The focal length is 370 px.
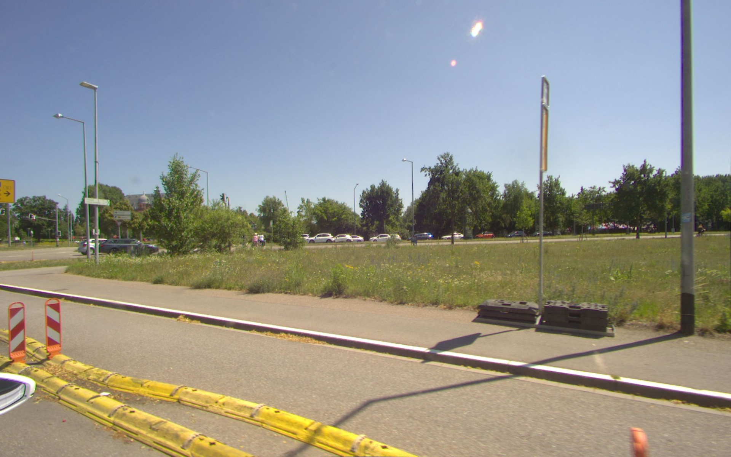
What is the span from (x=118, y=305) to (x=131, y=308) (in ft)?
1.80

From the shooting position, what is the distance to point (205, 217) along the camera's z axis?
2397 centimetres

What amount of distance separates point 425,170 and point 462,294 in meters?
39.5

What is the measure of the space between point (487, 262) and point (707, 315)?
1202 cm

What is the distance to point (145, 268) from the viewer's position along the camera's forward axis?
1433cm

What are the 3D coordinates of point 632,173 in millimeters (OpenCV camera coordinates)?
(37012, -8209, 51889)

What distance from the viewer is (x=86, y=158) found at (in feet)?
88.5

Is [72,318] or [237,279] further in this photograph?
[237,279]

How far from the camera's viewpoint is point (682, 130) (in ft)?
16.5

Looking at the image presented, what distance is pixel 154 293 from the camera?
31.9ft

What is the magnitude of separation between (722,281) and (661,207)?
53.9 metres

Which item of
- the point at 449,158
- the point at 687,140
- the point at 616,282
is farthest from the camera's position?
the point at 449,158

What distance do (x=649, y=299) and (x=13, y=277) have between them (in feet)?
66.8

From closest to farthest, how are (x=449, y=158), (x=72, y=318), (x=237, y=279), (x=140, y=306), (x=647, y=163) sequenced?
1. (x=72, y=318)
2. (x=140, y=306)
3. (x=237, y=279)
4. (x=449, y=158)
5. (x=647, y=163)

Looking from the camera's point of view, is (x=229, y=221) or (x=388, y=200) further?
(x=388, y=200)

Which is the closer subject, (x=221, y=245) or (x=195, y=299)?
(x=195, y=299)

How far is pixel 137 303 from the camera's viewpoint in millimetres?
8388

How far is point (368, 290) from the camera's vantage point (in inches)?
324

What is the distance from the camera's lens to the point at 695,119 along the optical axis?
5.06m

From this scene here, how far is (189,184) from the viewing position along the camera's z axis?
2428cm

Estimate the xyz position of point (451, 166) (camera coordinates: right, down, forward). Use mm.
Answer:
(10365, -8030, 45233)

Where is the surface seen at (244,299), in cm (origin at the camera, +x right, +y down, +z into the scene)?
(-275, 140, 848)

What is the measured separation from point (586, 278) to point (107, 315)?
1208 cm
